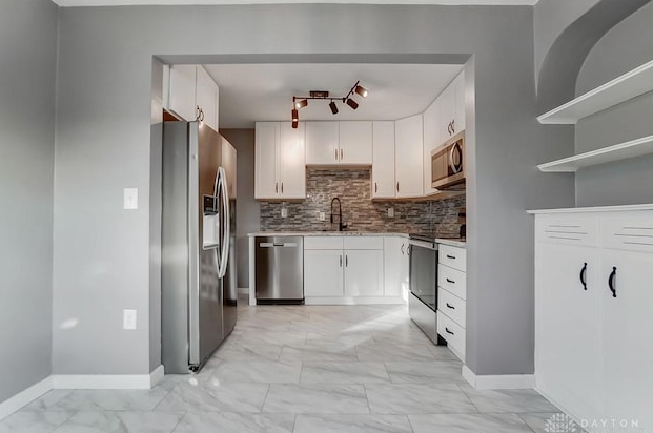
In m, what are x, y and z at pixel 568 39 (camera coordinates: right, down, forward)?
(1.38, -1.01, 2.12)

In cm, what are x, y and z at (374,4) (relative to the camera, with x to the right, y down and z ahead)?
(30, -131, 230)

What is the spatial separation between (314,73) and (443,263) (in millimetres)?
1993

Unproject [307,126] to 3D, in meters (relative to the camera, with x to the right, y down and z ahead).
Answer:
(-0.25, -1.18, 4.86)

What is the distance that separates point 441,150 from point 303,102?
57.5 inches

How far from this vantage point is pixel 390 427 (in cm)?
181

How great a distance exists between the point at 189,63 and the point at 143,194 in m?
0.92

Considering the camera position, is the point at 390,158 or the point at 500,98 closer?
the point at 500,98

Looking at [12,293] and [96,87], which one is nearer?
[12,293]

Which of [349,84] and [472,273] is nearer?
[472,273]

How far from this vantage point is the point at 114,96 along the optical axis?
2.29m

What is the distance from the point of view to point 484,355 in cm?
225

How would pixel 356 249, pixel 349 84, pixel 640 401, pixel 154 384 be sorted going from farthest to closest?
1. pixel 356 249
2. pixel 349 84
3. pixel 154 384
4. pixel 640 401

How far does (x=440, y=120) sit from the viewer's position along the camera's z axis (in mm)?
3933

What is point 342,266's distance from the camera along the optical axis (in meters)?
4.64

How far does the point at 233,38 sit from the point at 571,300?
2411mm

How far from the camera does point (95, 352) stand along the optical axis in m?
2.25

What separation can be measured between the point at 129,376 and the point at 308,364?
115 cm

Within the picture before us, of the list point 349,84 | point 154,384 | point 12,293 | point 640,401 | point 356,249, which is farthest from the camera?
point 356,249

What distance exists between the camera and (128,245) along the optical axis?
2256 millimetres

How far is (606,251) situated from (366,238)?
10.2ft

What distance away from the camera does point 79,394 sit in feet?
7.08

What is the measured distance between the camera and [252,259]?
15.1 feet
